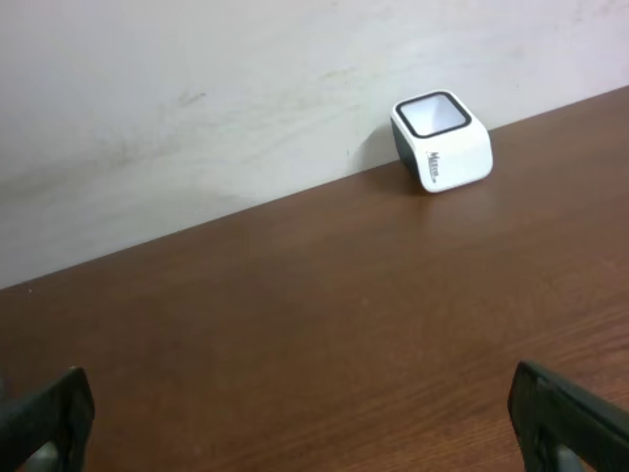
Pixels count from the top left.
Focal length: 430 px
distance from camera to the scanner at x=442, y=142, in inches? about 19.8 inches
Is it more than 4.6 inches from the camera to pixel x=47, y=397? no
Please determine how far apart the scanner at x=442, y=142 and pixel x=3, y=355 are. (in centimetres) about 55.7 centimetres
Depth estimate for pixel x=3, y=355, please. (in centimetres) about 46.3 centimetres
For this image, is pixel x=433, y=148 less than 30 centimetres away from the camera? no
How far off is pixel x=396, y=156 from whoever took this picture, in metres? about 0.645 metres
